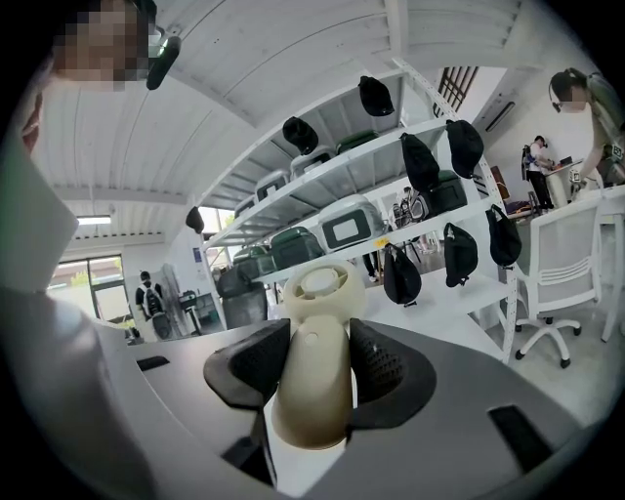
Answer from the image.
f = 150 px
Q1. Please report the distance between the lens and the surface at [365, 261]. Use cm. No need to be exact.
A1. 264 centimetres, roughly.

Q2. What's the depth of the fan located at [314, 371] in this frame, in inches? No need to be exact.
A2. About 3 inches.

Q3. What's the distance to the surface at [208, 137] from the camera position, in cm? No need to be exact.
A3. It's 135 centimetres away.

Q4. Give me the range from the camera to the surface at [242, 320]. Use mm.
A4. The camera is 753 millimetres from the surface at [242, 320].

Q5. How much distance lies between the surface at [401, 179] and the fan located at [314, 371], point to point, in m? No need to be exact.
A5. roughly 1.32 metres

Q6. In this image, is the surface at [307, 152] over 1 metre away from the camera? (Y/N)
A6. N

